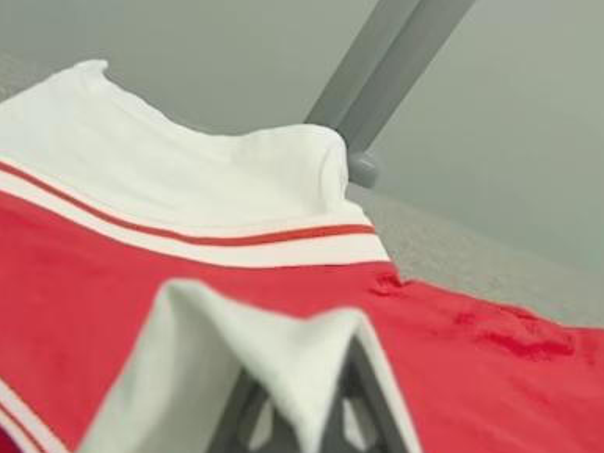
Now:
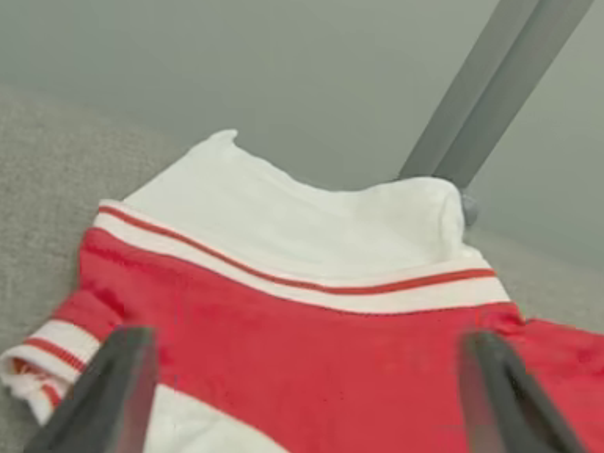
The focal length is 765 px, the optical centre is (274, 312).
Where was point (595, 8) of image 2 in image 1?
out of view
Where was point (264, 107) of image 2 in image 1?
[163, 45]
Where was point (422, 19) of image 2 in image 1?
out of view
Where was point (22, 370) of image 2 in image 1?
out of view
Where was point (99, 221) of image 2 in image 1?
out of view
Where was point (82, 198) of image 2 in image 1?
out of view
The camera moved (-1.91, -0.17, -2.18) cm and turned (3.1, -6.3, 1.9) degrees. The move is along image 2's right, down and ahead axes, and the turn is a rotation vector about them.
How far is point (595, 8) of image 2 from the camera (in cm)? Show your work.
Match in image 1: out of view, so can't triangulate
Depth ≈ 60.5 cm
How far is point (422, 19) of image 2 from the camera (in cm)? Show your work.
Match in image 1: out of view, so can't triangulate
Depth ≈ 59.2 cm
